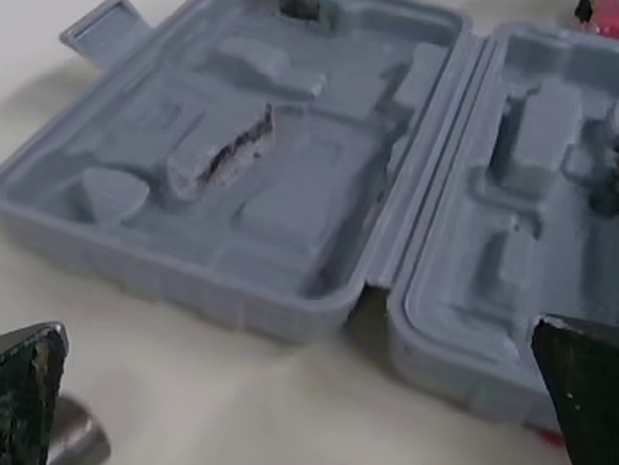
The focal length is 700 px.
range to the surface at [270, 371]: 19.5 centimeters
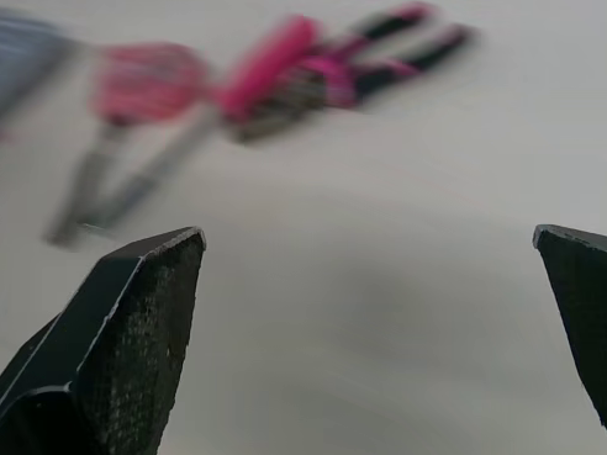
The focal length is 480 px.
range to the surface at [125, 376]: 6.5 centimeters
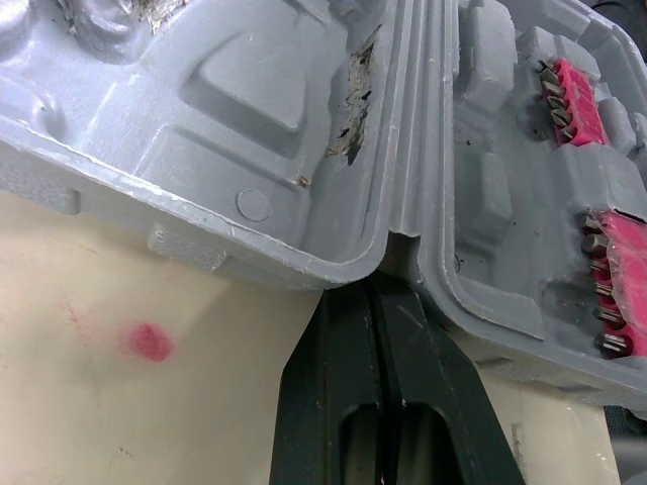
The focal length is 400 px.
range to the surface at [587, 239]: 11.7 centimeters
